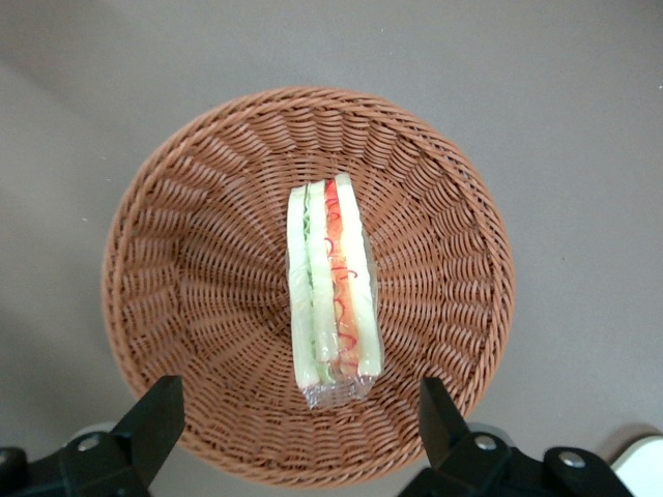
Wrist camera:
Which is farther out, pixel 499,471 or the sandwich? Answer in a sentence.
Answer: Between pixel 499,471 and the sandwich, the one lying at greater depth is the sandwich.
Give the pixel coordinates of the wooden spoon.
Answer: There isn't a wooden spoon in this view.
Could you estimate how far pixel 229,215 is from the camera? Tell me briefly.
Answer: The distance from the camera to pixel 229,215 is 32.1 cm.
Locate the basket with one point.
Answer: 197,216
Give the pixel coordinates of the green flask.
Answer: This photo doesn't show any green flask.
is the camera less than 50 cm away from pixel 415,419
Answer: Yes
